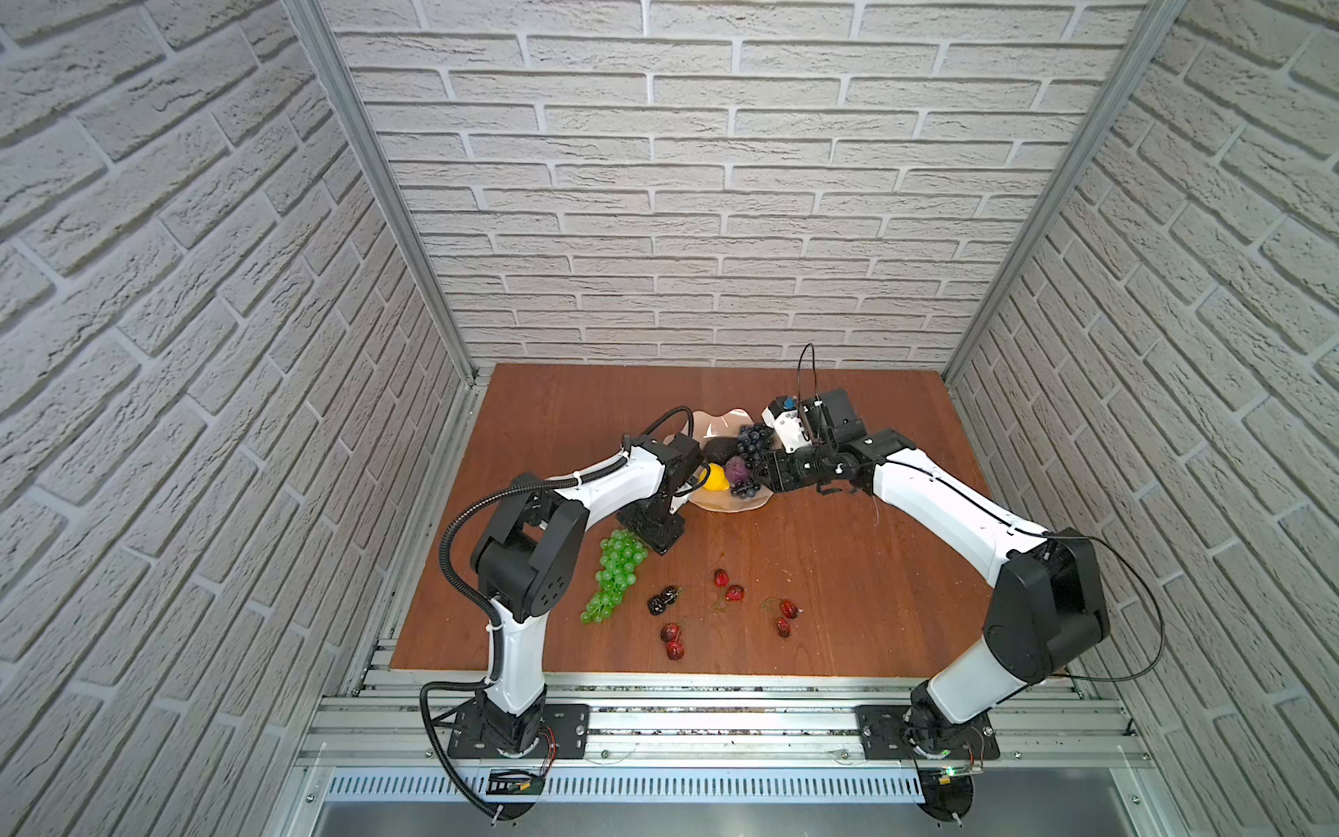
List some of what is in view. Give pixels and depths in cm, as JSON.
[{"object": "purple fake fig", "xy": [736, 469], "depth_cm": 100.1}, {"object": "black fake berry pair", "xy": [657, 604], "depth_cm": 86.0}, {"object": "aluminium front rail frame", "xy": [651, 741], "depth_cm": 74.8}]
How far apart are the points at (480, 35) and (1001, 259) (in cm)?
103.4
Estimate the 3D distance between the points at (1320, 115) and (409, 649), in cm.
136.5
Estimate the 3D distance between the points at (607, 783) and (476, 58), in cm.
109.1
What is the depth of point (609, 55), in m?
0.769
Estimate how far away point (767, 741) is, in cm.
75.3
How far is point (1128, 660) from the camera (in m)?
0.778
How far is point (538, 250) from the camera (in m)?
1.034
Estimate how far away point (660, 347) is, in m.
1.230
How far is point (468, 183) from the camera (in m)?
0.927
